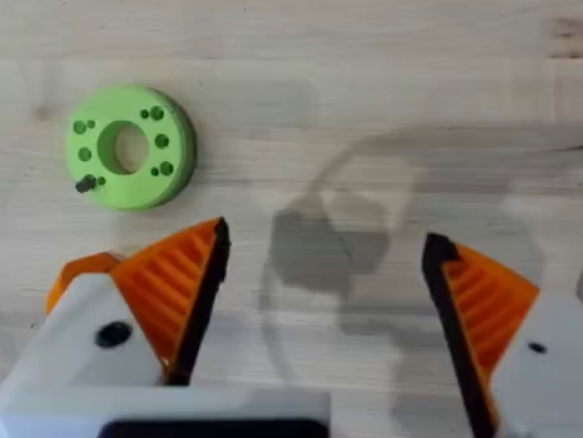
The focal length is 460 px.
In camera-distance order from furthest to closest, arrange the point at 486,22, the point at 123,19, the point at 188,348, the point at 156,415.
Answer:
the point at 123,19, the point at 486,22, the point at 188,348, the point at 156,415

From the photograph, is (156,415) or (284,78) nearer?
(156,415)

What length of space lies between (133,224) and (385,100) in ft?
0.67

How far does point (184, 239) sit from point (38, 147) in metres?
0.23

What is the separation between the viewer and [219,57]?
333mm

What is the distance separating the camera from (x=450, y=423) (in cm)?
32.9

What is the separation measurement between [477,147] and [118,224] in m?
0.27

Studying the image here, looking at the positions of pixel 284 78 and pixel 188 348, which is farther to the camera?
pixel 284 78

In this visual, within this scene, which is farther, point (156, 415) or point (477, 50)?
point (477, 50)

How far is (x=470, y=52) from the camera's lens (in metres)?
0.30

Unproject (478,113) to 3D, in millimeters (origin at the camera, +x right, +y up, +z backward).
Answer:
(127, 72, -307)

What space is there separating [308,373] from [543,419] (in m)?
0.23

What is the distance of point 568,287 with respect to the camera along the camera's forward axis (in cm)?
30.7

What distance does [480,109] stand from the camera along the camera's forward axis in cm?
30.6

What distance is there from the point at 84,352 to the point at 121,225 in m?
0.22

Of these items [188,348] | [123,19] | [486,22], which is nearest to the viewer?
[188,348]

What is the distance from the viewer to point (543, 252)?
0.31 m

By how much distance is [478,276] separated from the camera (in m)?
0.18

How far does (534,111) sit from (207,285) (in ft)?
0.82

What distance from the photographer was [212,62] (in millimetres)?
334

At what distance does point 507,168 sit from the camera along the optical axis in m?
0.31

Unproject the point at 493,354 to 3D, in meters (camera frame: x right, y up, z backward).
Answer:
(0.069, -0.046, -0.155)

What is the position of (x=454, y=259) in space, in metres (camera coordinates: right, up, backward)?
(0.066, -0.016, -0.185)
